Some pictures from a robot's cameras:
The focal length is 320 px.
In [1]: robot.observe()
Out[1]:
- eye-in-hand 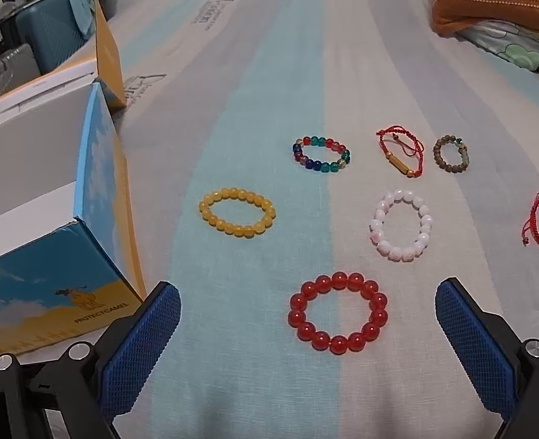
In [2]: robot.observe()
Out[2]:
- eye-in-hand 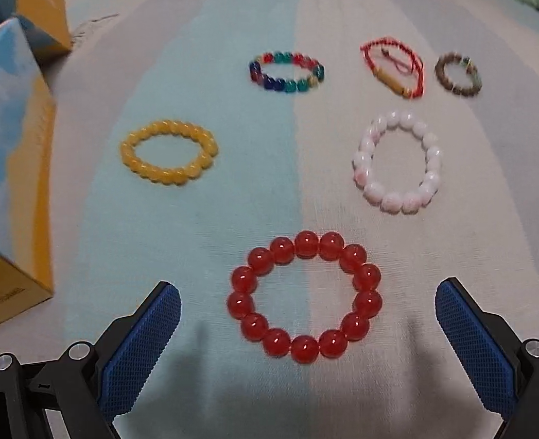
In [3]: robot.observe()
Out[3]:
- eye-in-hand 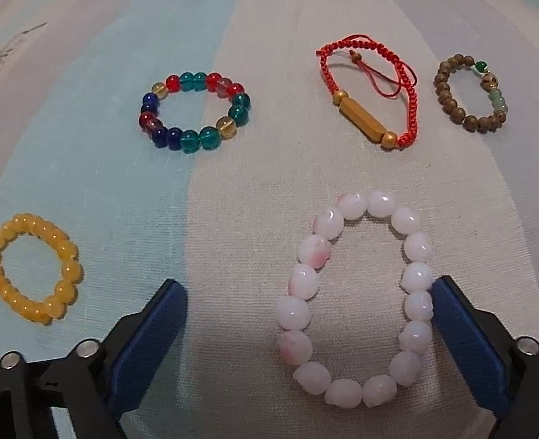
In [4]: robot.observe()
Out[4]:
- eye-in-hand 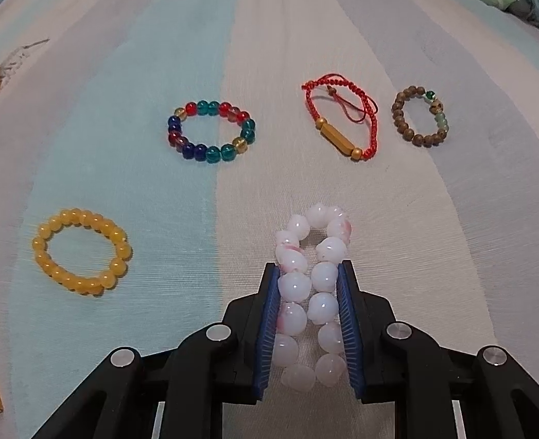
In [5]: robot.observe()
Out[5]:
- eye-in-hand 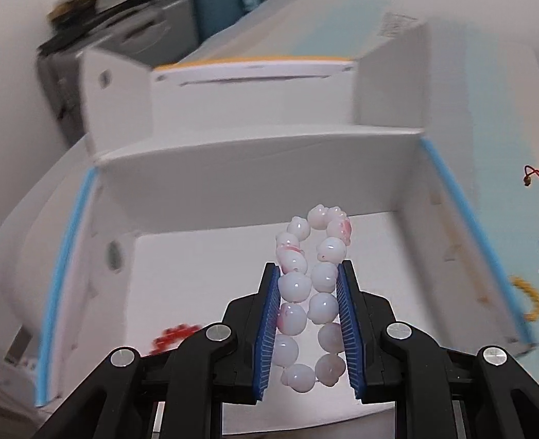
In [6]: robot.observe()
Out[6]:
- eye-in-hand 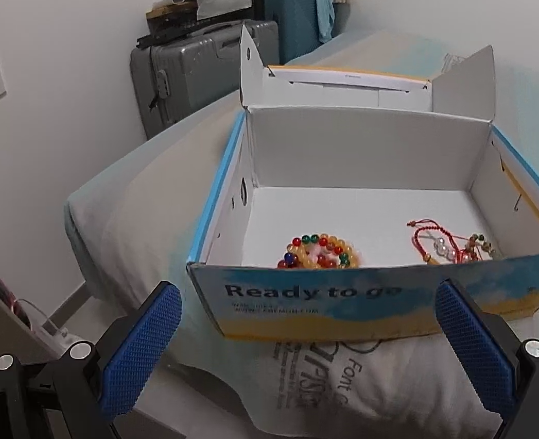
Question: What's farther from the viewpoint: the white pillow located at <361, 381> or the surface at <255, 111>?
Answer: surface at <255, 111>

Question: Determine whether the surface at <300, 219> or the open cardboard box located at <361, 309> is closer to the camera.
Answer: open cardboard box located at <361, 309>

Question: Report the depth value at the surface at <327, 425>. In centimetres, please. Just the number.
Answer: 37.8

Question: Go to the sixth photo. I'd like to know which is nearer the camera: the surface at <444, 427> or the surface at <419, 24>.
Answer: surface at <444, 427>

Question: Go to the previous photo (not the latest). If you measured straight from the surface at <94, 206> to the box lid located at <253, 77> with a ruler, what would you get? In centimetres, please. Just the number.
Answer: 32.3

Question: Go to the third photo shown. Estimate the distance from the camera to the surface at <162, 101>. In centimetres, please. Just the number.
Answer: 17.0

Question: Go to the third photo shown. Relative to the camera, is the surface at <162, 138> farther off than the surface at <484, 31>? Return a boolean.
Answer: False

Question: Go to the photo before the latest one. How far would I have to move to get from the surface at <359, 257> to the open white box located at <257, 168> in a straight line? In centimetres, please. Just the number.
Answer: 14.6

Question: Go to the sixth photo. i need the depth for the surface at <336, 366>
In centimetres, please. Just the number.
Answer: 28.0

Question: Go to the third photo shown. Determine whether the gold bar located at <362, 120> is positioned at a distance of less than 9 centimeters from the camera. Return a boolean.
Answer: False

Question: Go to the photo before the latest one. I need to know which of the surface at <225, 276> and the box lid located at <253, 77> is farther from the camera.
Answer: box lid located at <253, 77>

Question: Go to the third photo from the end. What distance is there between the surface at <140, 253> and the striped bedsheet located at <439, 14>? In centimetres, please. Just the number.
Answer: 53.2

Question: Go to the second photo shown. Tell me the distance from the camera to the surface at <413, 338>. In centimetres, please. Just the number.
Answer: 13.6

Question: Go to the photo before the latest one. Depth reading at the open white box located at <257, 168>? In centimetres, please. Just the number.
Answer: 30.5

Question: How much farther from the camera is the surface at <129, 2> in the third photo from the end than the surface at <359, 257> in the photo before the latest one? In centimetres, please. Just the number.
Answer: 7.3

